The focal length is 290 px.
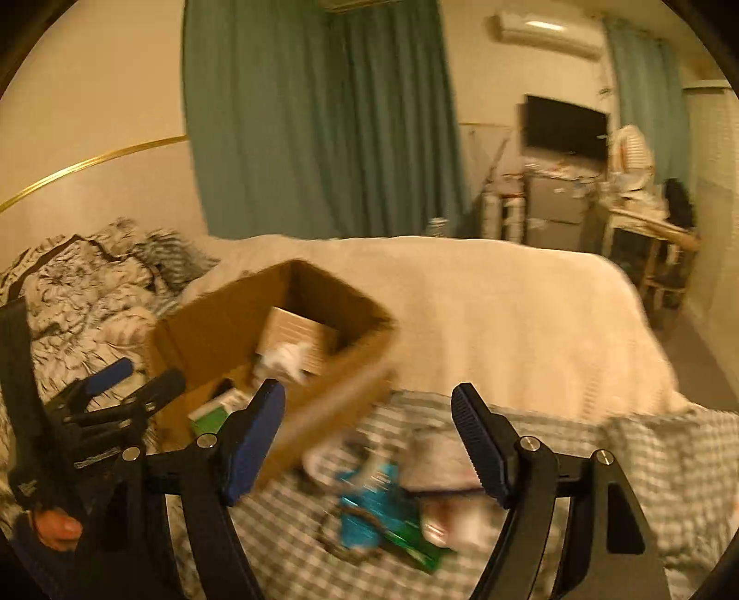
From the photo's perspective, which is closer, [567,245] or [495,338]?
[495,338]

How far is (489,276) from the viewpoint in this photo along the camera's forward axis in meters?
0.505

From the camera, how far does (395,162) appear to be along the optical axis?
2.176 m

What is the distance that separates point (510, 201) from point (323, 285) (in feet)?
5.493

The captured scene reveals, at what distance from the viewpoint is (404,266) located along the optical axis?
56.0 centimetres

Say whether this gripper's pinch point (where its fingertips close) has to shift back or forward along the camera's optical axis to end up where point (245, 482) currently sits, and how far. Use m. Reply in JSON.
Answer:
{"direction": "back", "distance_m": 0.061}

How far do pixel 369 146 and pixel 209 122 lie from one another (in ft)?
5.073

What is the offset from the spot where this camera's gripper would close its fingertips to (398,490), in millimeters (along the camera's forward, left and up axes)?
(135, -32, -161)

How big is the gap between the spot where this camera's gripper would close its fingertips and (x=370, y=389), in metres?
0.221

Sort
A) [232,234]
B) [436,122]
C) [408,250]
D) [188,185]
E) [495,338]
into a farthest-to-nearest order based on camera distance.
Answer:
[436,122] → [232,234] → [188,185] → [408,250] → [495,338]

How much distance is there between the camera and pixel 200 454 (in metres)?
0.066

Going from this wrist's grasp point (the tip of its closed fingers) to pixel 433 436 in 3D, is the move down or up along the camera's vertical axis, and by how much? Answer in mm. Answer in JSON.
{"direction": "down", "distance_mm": 89}

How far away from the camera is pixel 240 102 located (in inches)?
40.79

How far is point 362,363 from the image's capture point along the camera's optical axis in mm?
305

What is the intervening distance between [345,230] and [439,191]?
851 mm

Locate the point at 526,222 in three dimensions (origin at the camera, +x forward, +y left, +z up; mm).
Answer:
(1651, -1062, 588)

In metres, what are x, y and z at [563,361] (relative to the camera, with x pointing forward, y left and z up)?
(0.368, -0.307, -0.082)

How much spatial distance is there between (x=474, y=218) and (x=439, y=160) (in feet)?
1.789

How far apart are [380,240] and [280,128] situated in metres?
1.254

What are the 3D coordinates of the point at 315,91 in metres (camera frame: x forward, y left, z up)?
(1.589, 0.386, 1.570)

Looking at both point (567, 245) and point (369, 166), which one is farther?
point (369, 166)

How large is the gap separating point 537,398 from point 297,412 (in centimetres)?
31.1

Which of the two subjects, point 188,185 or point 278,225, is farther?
point 278,225

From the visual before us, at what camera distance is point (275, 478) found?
0.291 meters

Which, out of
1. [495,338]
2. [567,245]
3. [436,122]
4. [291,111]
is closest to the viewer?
[495,338]

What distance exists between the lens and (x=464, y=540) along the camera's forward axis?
7.02 inches

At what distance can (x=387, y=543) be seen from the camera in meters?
0.216
